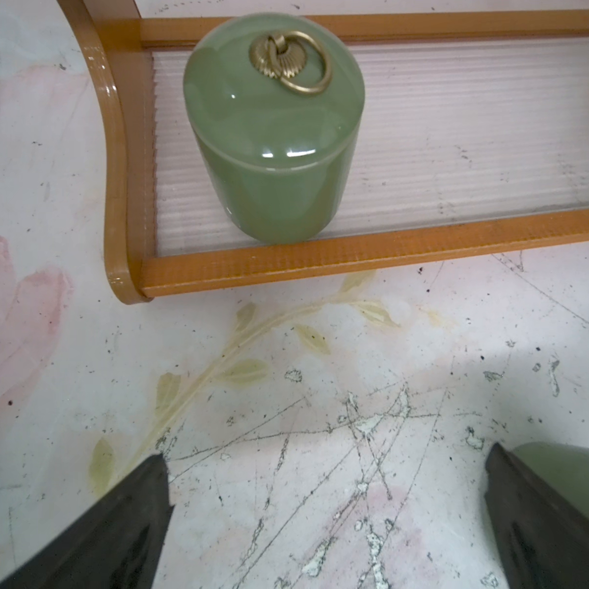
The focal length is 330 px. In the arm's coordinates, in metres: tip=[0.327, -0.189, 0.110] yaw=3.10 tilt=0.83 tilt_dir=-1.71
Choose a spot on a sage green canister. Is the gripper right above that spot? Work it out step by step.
Sage green canister: at (273, 78)
Going straight down, the gripper lands at: (313, 446)
Gap right in the image ≈ -0.022 m
Gap up in the image ≈ 0.124 m
Image right, in the arm's axes = (cos(yaw), sin(yaw)) = (cos(3.10), sin(3.10)) = (-0.999, 0.042)
Image up, in the arm's axes = (-sin(yaw), cos(yaw)) = (-0.042, -0.999)
Move = gap right × image right + gap up × image up = -0.022 × (-0.999, 0.042) + 0.124 × (-0.042, -0.999) = (0.017, -0.125) m
Target = tip + move = (0.327, -0.189) + (0.017, -0.125) = (0.344, -0.314) m
Distance to move = √(0.017² + (-0.125)²) = 0.126 m
Lined up (within 0.02 m)? 0.126 ≥ 0.02, so no
